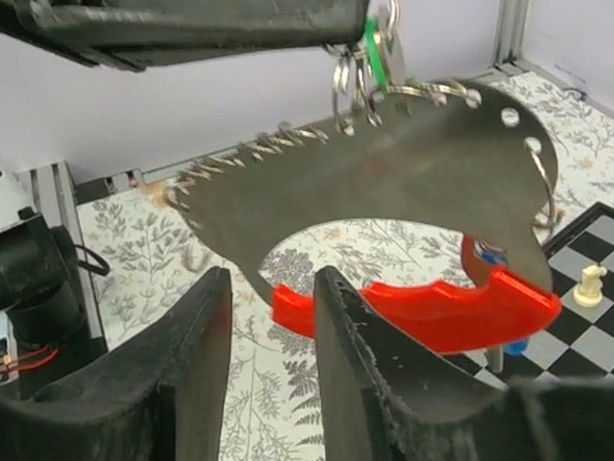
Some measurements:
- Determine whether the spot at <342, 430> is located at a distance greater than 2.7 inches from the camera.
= Yes.
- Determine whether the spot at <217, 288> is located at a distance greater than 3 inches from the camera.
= Yes.
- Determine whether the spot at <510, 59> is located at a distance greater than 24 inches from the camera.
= Yes.
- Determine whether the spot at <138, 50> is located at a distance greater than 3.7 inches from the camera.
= Yes.
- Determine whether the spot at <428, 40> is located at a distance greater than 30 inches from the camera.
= Yes.
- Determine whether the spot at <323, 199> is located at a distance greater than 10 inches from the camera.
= No.
